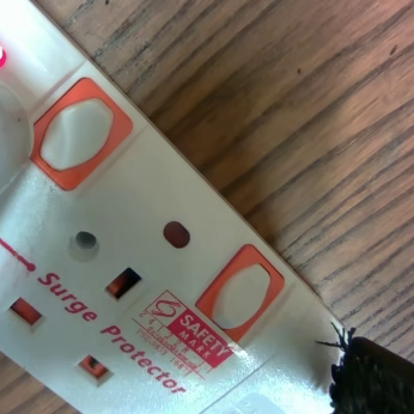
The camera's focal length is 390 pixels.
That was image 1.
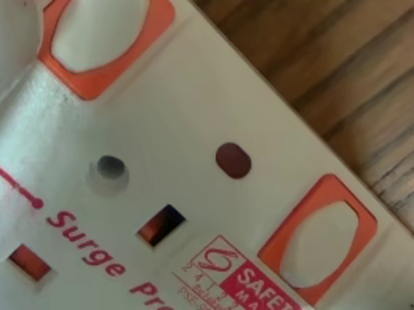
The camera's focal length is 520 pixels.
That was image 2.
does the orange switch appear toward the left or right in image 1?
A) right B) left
B) left
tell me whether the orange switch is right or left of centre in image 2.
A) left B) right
B) right
